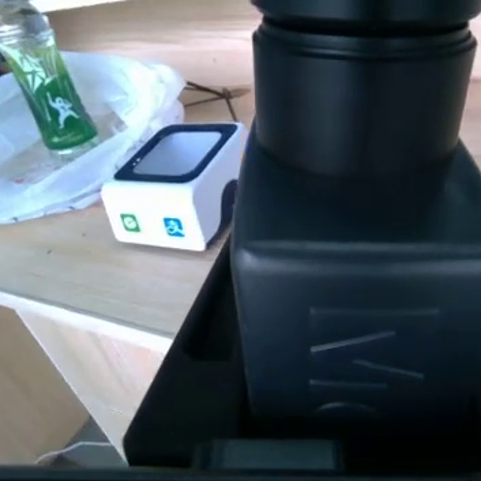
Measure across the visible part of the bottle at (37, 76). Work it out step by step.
Physical span ≈ 5.8 cm
Endpoints: (20, 85), (63, 64)
Apparent span = √((63 - 20)² + (85 - 64)²) = 48 px
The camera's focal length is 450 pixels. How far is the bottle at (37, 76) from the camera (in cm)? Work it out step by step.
Depth = focal length × physical span / apparent span = 450 × 5.8 / 48 = 54.4 cm
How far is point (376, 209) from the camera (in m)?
0.063
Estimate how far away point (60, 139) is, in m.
0.594
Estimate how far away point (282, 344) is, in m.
0.065
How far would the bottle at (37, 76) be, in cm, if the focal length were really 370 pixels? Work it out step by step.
Depth = focal length × physical span / apparent span = 370 × 5.8 / 48 = 44.7 cm
